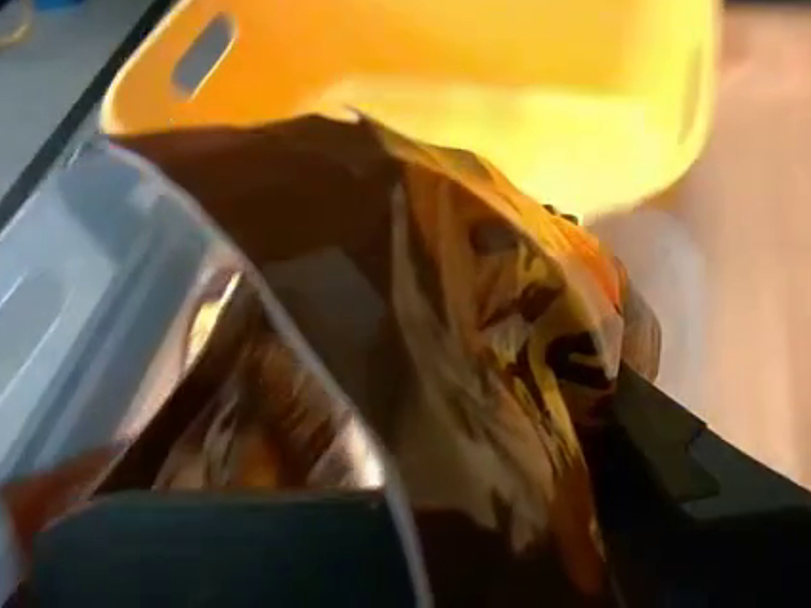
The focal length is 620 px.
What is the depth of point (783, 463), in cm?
20.7
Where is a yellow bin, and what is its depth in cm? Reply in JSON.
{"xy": [507, 37], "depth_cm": 30.0}
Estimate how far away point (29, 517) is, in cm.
16.6
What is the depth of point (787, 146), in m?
0.29
